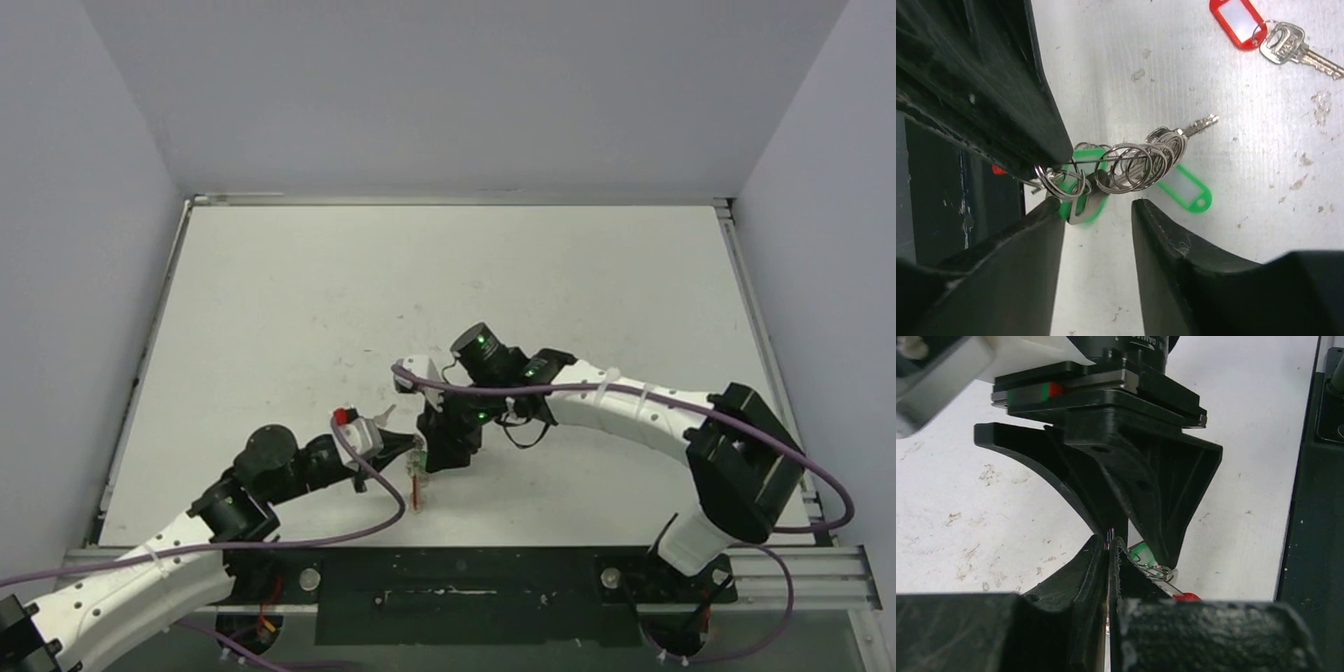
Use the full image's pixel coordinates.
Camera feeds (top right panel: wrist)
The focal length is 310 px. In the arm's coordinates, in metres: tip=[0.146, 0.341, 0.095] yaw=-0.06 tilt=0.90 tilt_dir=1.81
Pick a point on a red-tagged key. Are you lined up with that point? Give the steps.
Red-tagged key: pixel (1239, 21)
Going straight down, the gripper lands at: (1138, 188)
Gap right in the image ~ 0.070 m
Gap up in the image ~ 0.115 m
Image right, in the arm's axes = (cos(yaw), sin(yaw)) = (cos(-0.06), sin(-0.06)) = (0.998, -0.060)
Image up, in the arm's axes = (-sin(yaw), cos(yaw)) = (0.060, 0.998)
Move = gap right * image right + gap up * image up = 0.070 * (0.998, -0.060) + 0.115 * (0.060, 0.998) = (0.077, 0.111) m
New position = tip + move = (0.146, 0.341) + (0.077, 0.111) = (0.223, 0.452) m
Distance to move = sqrt(0.077**2 + 0.111**2) = 0.135 m
Lined up (within 0.02 m)? 0.135 >= 0.02, so no
